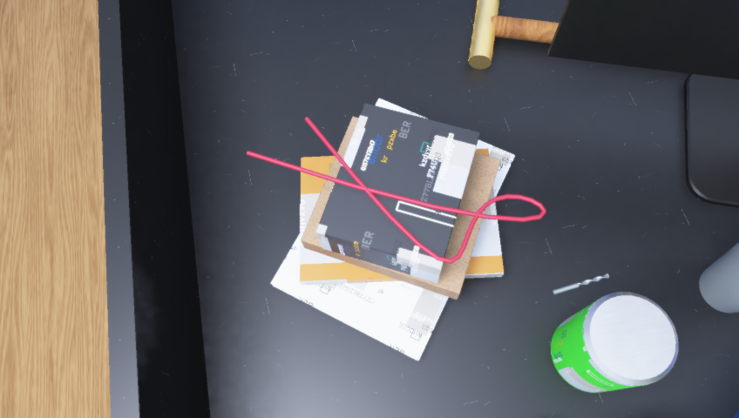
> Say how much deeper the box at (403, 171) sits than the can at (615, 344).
Approximately 72 mm.
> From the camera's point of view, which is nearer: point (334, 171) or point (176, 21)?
Point (334, 171).
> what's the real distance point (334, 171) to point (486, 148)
Approximately 169 mm.
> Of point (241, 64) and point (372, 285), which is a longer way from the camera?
Point (241, 64).
